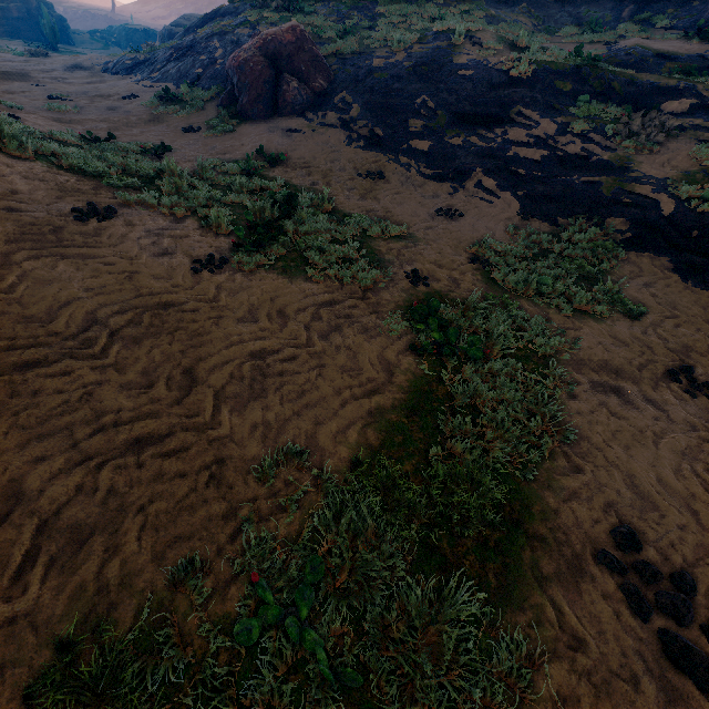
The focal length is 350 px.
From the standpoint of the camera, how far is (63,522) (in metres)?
2.19

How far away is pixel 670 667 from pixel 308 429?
8.88 ft

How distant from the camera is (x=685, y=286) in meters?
6.41

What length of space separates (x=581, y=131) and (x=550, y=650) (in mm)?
11787

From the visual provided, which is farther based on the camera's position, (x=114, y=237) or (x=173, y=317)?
(x=114, y=237)

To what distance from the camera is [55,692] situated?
1626mm

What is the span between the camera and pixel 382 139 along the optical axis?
11.0 metres

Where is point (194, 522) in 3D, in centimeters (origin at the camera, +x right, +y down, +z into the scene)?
(-104, 109, 230)

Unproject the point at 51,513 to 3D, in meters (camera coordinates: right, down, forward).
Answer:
(-1.89, 0.99, 2.22)

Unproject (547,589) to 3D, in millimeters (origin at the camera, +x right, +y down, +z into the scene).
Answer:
(1259, 1533, 2309)

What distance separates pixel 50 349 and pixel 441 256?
5.89 meters

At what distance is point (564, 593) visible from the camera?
2311mm

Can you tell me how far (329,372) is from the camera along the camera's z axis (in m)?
3.63

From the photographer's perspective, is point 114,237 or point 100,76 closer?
point 114,237

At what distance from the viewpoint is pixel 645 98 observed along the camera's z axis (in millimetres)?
10125

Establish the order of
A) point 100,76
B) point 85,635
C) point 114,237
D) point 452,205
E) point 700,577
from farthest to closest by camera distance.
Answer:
point 100,76
point 452,205
point 114,237
point 700,577
point 85,635

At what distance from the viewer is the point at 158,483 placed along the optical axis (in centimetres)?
246

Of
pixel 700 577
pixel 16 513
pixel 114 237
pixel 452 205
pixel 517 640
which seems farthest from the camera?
pixel 452 205

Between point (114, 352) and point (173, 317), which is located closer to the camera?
point (114, 352)

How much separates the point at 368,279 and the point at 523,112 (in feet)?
30.6

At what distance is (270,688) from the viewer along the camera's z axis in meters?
1.73

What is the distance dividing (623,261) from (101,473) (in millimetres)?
8799

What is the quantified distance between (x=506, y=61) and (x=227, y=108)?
32.2 feet
